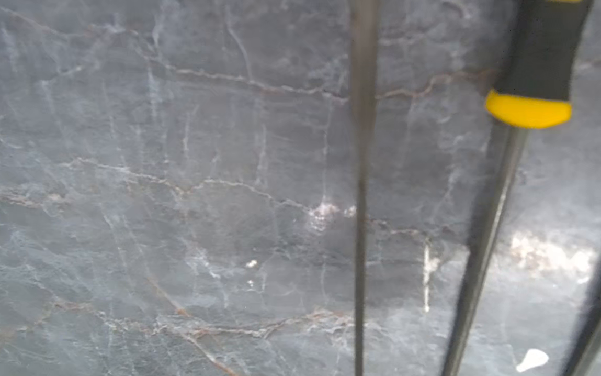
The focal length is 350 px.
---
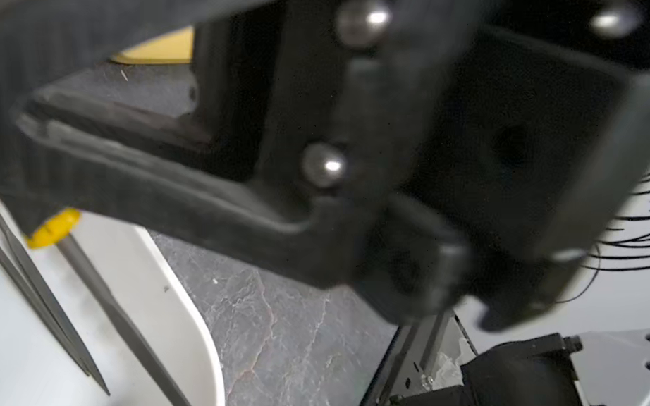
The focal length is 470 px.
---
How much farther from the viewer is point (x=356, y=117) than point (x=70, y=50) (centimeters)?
About 2.1 centimetres

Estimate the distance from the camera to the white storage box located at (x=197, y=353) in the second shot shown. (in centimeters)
About 20.7 centimetres

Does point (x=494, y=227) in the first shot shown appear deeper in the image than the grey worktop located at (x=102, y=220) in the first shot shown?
No

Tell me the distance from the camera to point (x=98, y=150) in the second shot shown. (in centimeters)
About 6.9 centimetres

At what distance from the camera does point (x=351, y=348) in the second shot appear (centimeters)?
About 45.9 centimetres

